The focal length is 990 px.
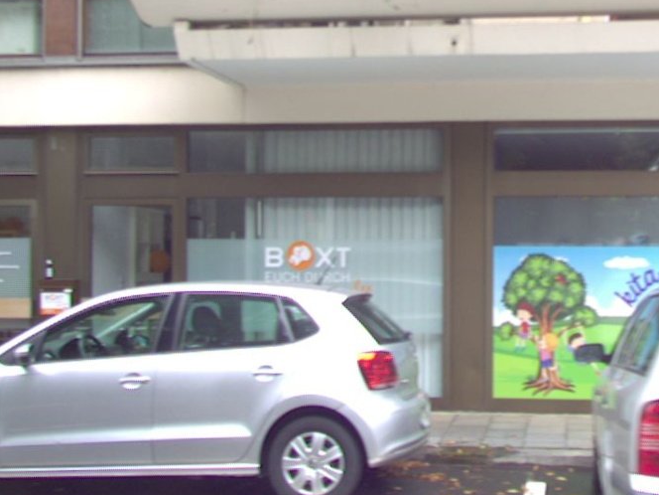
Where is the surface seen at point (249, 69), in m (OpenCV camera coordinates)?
(-0.68, -1.55, 9.05)

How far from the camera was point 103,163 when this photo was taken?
36.4 ft

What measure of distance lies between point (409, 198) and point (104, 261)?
11.5 feet

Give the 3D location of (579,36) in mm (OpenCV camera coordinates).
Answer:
(2045, -1676, 7907)

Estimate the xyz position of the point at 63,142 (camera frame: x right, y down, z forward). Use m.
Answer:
(-2.65, -1.03, 10.58)

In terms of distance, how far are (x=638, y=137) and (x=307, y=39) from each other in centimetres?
408

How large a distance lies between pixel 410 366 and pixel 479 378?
310cm

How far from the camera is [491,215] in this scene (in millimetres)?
9514

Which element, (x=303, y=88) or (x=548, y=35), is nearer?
(x=548, y=35)

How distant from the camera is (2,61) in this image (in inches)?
424

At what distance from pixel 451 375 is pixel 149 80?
4.15 m

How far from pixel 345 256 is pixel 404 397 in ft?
11.3

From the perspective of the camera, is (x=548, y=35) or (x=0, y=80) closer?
(x=548, y=35)

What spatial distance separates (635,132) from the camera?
9523mm

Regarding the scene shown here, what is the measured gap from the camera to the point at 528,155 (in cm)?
1229

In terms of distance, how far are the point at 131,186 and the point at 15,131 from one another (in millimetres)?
1354

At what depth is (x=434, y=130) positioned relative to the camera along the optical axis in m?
9.83

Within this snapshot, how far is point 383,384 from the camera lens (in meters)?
6.36

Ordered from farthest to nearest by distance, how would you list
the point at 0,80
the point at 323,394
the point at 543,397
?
the point at 0,80 → the point at 543,397 → the point at 323,394

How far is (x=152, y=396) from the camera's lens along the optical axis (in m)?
6.46

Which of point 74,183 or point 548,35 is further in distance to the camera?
point 74,183

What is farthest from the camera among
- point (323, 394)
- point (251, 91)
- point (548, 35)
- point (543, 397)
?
point (251, 91)

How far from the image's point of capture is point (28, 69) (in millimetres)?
10606
